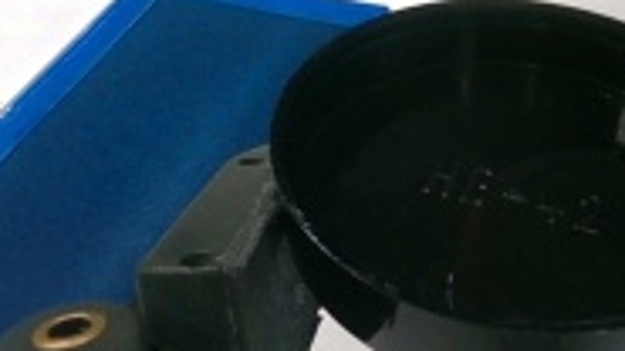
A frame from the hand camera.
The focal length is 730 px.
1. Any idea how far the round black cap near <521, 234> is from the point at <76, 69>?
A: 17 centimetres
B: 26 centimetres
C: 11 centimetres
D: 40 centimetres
A
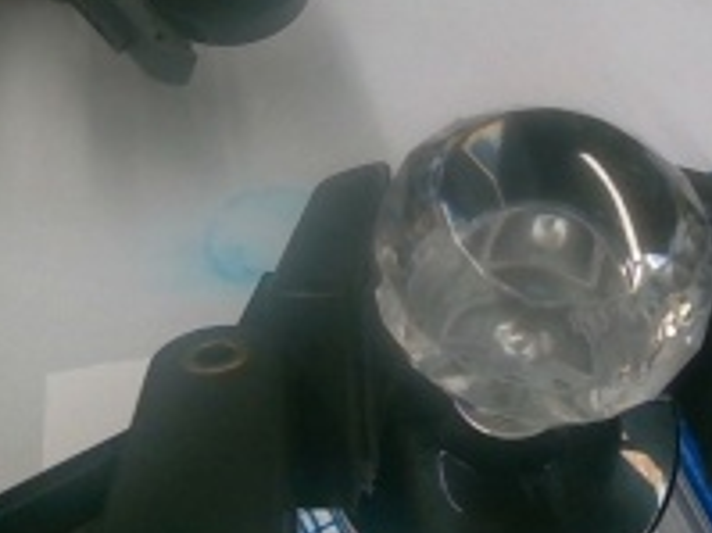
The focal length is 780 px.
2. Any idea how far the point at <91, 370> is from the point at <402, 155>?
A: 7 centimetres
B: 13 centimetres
B
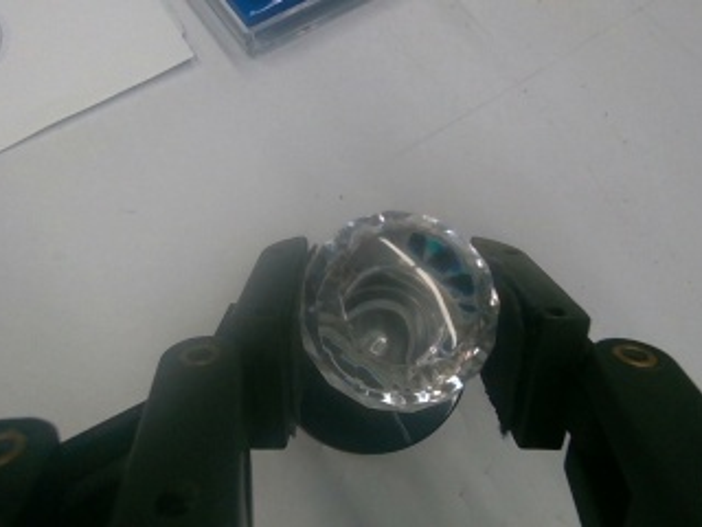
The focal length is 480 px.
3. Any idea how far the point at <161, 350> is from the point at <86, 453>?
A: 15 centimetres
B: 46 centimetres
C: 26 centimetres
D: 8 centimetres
D
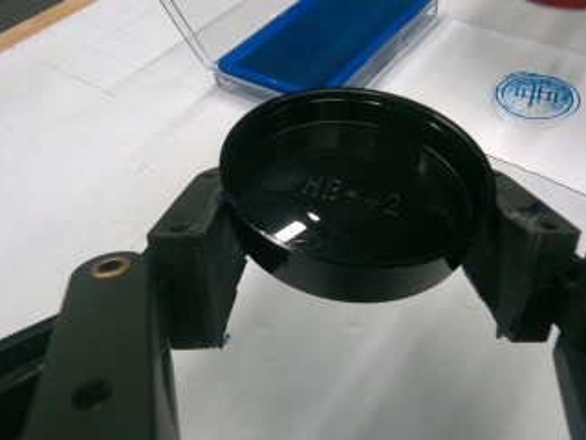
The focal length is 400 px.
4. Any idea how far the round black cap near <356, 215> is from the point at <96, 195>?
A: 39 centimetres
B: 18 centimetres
B
